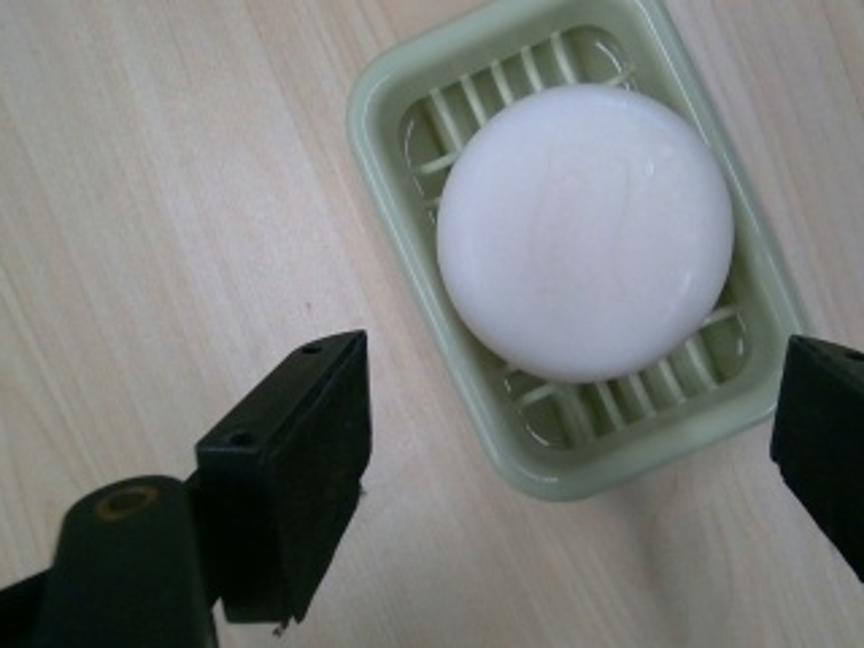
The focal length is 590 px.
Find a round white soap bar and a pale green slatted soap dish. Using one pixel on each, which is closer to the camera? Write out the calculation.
Round white soap bar: at (587, 230), depth: about 12.1 cm
Pale green slatted soap dish: at (733, 406), depth: about 14.5 cm
Comparison: 12.1 < 14.5
Answer: round white soap bar
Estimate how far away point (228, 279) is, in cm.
18.1
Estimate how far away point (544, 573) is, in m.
0.179
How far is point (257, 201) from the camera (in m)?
0.180
